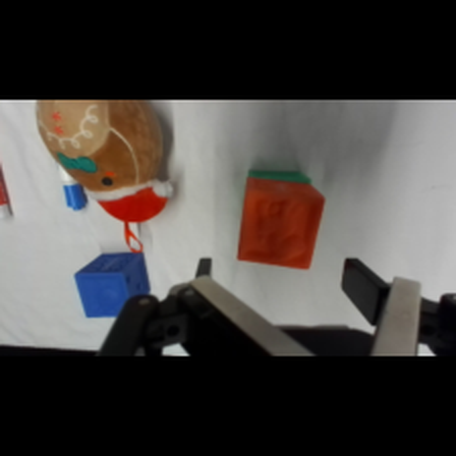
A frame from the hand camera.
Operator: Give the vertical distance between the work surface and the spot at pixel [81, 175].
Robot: 0.063 m.
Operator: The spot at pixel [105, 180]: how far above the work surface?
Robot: 0.063 m.
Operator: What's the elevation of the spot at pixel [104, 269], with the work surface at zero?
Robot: 0.039 m.
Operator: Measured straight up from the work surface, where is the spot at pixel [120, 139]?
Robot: 0.070 m.
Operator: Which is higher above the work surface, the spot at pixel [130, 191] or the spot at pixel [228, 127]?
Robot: The spot at pixel [130, 191].
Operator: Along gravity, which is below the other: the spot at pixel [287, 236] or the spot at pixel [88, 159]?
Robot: The spot at pixel [88, 159].
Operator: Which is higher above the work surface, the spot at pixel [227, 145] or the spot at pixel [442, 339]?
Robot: The spot at pixel [442, 339].
